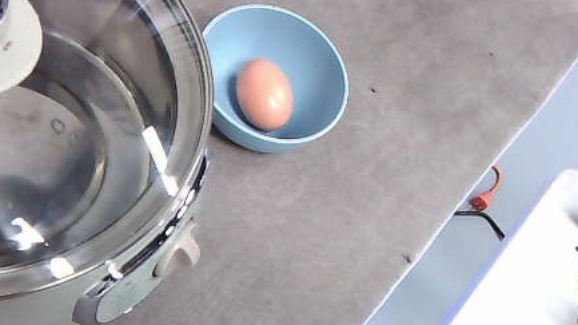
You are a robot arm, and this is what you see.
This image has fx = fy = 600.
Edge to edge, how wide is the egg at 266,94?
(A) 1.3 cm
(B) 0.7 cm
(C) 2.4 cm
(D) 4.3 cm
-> (D) 4.3 cm
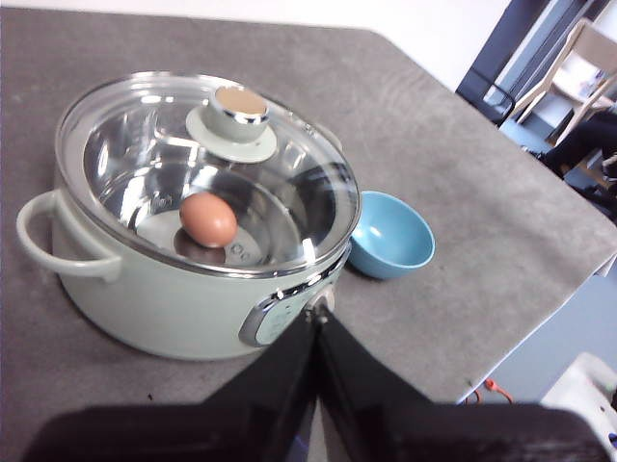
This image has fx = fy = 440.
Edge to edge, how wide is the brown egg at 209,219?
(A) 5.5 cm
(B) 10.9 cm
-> (A) 5.5 cm
